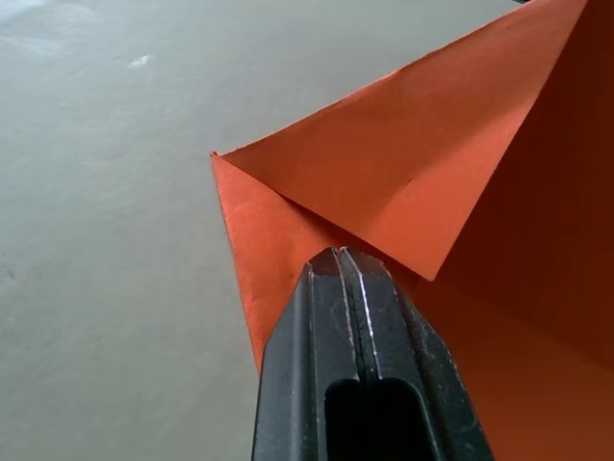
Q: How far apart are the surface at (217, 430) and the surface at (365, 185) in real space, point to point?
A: Looks like 68 millimeters.
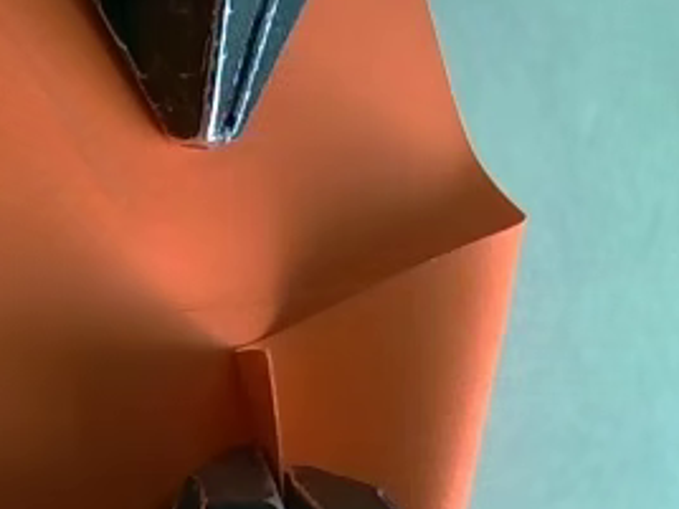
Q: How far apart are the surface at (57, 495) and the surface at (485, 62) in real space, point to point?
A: Looks like 106 millimeters.
